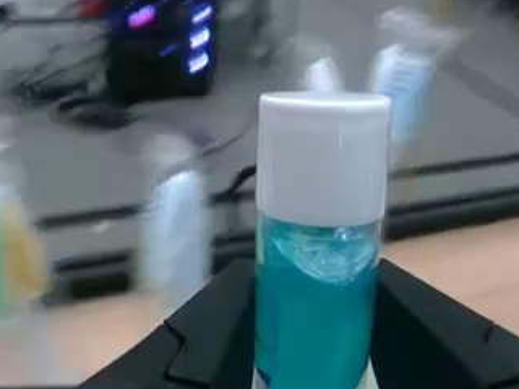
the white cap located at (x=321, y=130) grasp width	0.8 inches.
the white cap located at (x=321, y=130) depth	3.1 inches.
